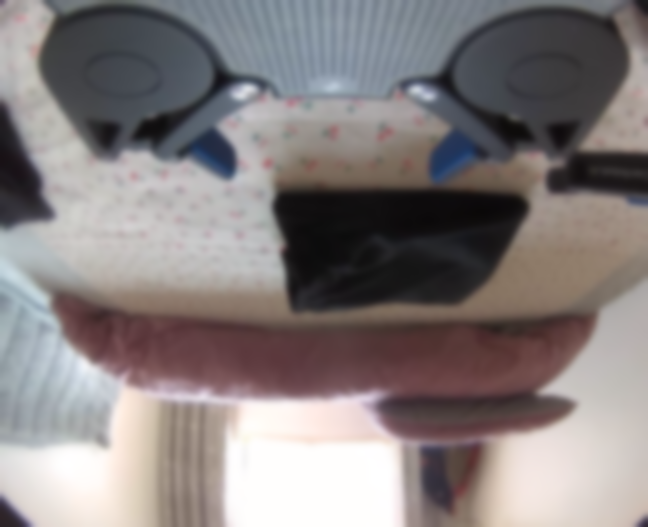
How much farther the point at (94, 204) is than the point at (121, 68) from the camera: 10 inches.
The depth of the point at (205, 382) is 27 inches.
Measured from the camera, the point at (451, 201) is 11 inches away.
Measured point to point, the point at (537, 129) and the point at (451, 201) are 9 inches apart.
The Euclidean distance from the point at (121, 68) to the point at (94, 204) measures 15 inches.
